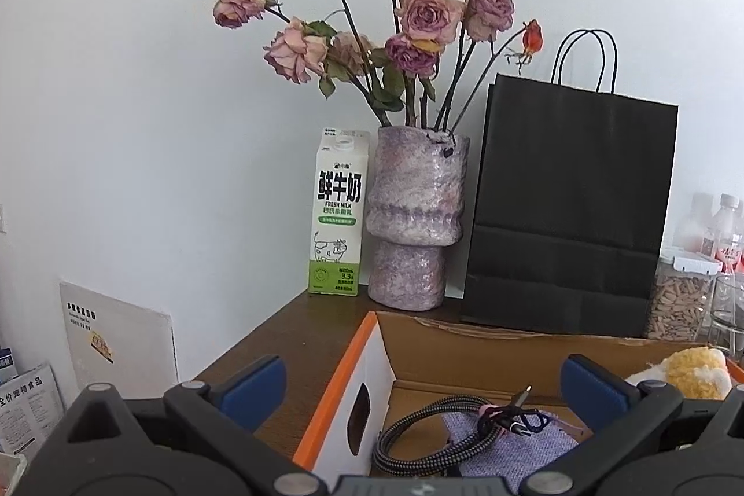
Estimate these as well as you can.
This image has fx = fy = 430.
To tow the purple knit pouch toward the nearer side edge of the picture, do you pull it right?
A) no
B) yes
B
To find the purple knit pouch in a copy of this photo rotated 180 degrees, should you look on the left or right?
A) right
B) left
B
